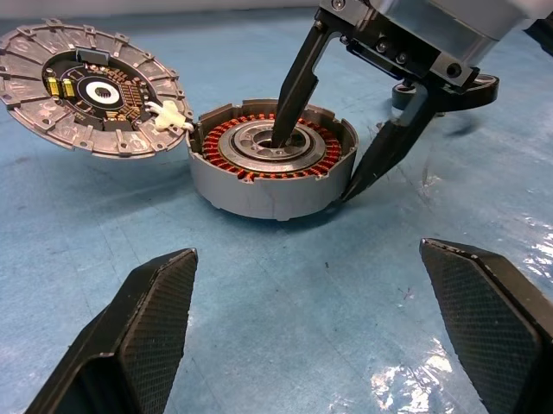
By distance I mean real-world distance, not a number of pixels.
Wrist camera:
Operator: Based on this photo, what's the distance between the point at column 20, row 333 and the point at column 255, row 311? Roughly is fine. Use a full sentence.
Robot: The straight-line distance between the point at column 20, row 333 and the point at column 255, row 311 is 0.09m.
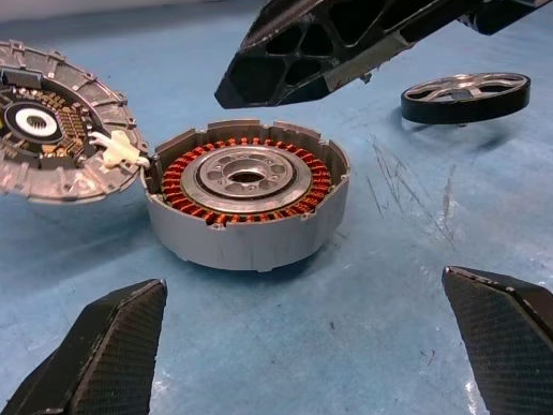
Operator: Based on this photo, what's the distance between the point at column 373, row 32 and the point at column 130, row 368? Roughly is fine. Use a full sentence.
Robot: The straight-line distance between the point at column 373, row 32 and the point at column 130, row 368 is 0.12m.
